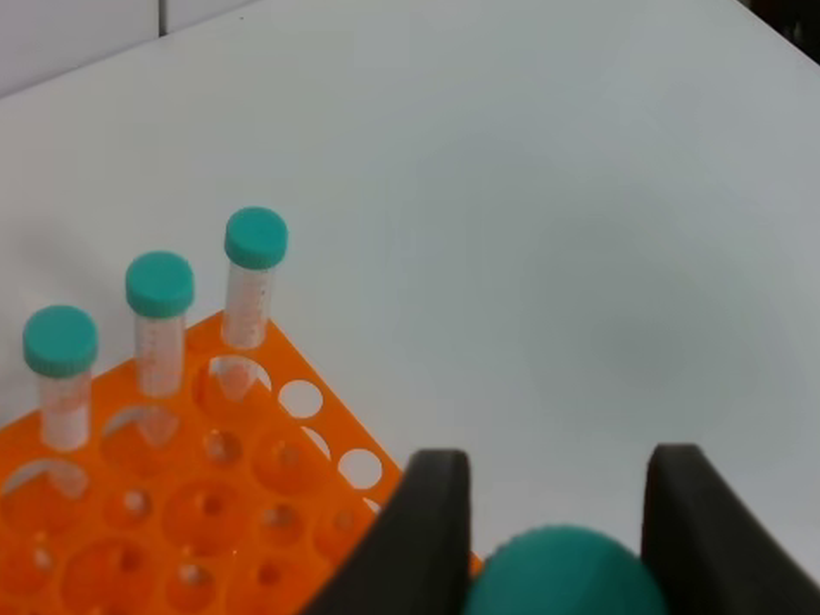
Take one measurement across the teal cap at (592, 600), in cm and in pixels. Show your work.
Physical size: about 1.8 cm
Endpoints: (468, 600), (662, 600)
Apparent size = 662 - 468 = 194 px
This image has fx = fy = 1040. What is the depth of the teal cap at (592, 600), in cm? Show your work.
Distance from the camera = focal length * physical size / apparent size = 1040 * 1.8 / 194 = 9.6 cm
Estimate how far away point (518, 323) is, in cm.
44.2
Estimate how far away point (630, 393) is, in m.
0.434
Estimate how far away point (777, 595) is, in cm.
8.9
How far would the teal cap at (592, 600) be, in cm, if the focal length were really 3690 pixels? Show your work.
Distance from the camera = focal length * physical size / apparent size = 3690 * 1.8 / 194 = 34.2 cm
